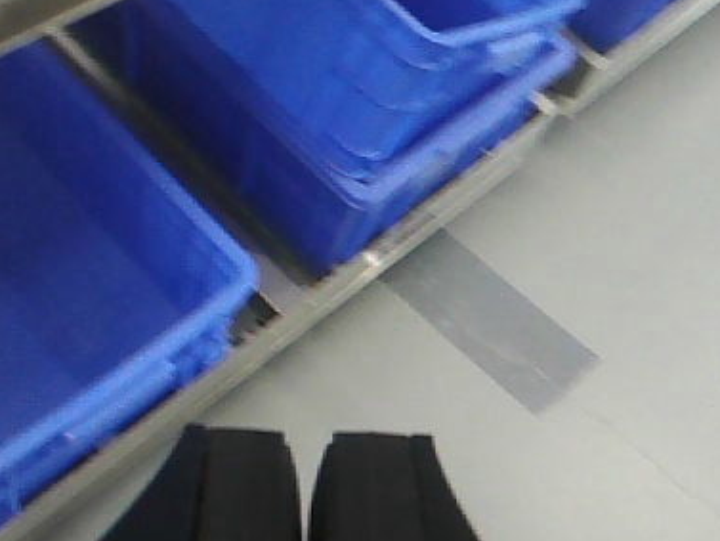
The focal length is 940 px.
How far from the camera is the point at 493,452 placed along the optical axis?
125.0 centimetres

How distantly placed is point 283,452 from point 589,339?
4.324 ft

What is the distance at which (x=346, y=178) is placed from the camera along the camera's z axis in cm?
96.9

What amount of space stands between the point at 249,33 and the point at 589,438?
71.1 centimetres

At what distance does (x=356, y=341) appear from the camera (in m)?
1.363

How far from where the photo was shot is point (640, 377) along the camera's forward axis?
1.362 m

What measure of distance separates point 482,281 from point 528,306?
0.254 feet

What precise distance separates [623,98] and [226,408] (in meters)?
0.974

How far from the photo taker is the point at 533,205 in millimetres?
1509

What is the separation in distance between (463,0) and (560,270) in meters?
0.460

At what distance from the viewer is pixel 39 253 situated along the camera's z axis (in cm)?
93.9

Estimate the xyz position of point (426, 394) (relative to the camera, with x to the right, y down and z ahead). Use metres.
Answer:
(0.088, 0.166, 1.263)

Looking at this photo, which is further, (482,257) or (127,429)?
(482,257)

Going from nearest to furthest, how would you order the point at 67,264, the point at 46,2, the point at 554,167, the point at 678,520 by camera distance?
1. the point at 46,2
2. the point at 67,264
3. the point at 678,520
4. the point at 554,167

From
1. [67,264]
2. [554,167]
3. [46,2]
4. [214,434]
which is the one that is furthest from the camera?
[554,167]

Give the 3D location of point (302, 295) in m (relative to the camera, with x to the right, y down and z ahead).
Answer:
(-0.070, 0.030, 1.142)

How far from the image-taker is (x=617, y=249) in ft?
4.860

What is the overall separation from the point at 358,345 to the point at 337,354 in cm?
3.3

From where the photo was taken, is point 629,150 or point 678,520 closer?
point 678,520

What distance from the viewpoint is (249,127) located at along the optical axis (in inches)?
39.32

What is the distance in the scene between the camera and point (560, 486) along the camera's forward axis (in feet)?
4.070

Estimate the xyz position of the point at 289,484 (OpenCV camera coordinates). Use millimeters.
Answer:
(-8, 25, 110)

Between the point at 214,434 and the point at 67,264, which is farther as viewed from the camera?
the point at 67,264
